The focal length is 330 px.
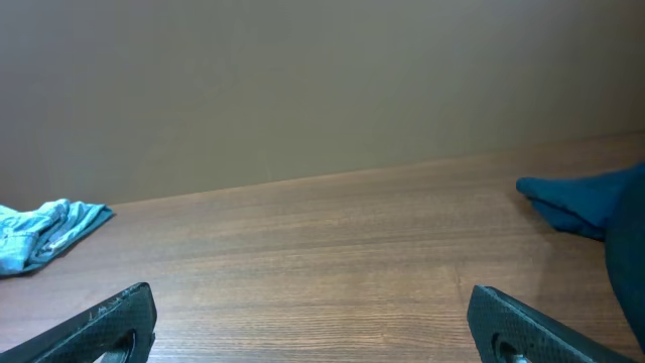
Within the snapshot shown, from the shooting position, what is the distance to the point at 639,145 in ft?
1.583

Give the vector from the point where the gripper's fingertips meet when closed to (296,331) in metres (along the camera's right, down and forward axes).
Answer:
(-0.022, 0.114, 0.226)

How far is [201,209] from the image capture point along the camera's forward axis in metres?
0.624

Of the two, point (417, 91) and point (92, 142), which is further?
point (92, 142)

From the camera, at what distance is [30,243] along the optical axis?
1.794ft

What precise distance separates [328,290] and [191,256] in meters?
0.232

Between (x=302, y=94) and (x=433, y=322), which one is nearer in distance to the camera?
(x=433, y=322)

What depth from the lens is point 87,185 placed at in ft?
2.395

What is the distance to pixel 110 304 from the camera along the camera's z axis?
76mm

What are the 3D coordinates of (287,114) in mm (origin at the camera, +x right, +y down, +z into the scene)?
(-57, -119, 591)

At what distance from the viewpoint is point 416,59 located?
52.0cm

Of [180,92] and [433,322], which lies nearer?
[433,322]

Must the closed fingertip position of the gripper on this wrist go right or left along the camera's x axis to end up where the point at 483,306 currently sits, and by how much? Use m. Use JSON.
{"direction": "right", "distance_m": 0.045}

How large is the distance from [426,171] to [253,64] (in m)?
0.349

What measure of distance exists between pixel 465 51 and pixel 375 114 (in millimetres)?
168

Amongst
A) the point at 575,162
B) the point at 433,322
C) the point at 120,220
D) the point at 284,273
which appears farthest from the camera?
the point at 120,220

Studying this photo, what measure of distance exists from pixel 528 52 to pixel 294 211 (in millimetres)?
437

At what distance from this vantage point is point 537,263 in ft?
1.084

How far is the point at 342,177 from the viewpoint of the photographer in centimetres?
61.2

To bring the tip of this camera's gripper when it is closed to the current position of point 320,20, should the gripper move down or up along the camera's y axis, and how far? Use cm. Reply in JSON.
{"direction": "up", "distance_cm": 28.6}

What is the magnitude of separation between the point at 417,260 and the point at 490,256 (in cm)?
7.7

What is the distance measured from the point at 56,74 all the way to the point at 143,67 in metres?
0.183

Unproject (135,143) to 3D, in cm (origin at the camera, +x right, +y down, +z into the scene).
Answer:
(-37.4, -7.5, 66.2)

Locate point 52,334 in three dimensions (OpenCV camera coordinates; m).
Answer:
(-0.052, 0.030, 0.063)

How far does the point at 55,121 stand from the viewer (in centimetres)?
66.2

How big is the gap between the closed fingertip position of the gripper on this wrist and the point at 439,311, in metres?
0.255

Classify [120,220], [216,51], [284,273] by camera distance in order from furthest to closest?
[120,220] → [216,51] → [284,273]
